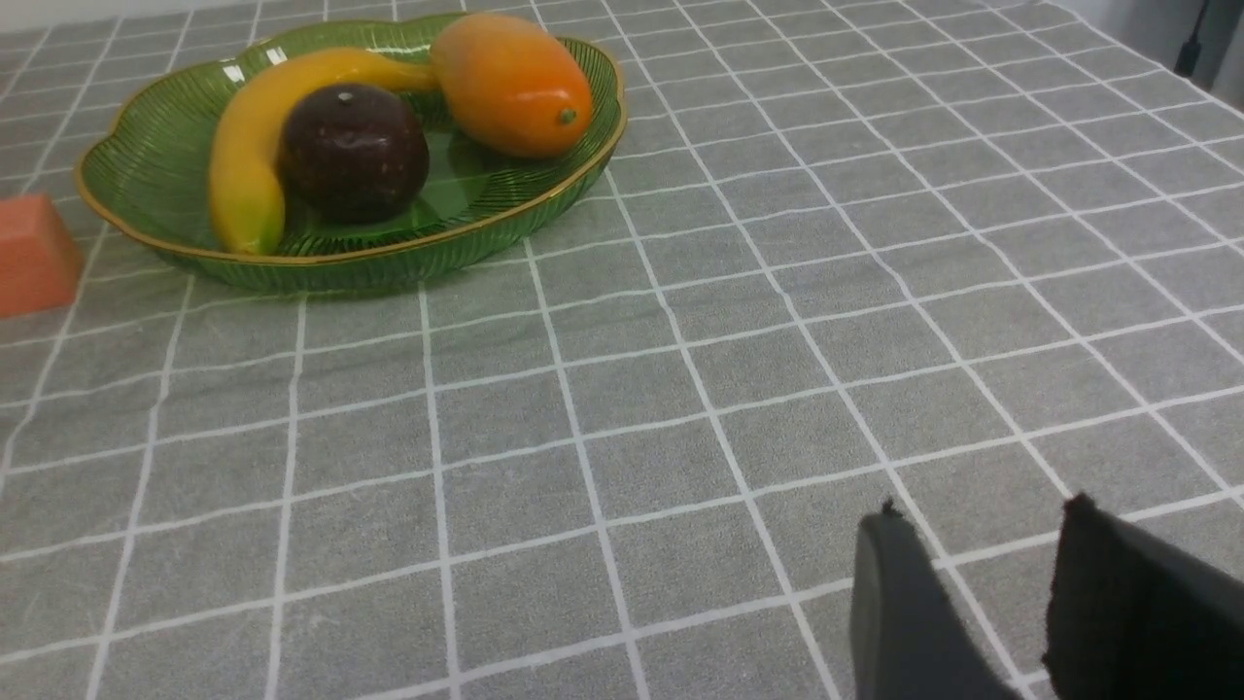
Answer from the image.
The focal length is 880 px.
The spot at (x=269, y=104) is 4.4 cm above the table.
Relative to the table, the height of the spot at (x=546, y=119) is 3.7 cm.
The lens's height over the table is 21.8 cm.
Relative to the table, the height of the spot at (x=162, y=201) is 1.6 cm.
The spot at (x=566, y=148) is 1.8 cm above the table.
